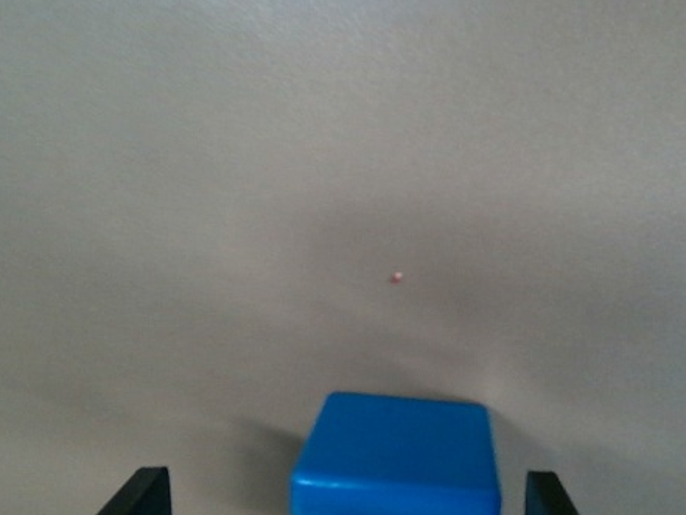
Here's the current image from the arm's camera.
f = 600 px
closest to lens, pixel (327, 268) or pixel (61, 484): pixel (327, 268)
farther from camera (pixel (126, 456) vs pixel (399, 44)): pixel (126, 456)
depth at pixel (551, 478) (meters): 0.136
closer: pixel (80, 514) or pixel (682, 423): pixel (682, 423)
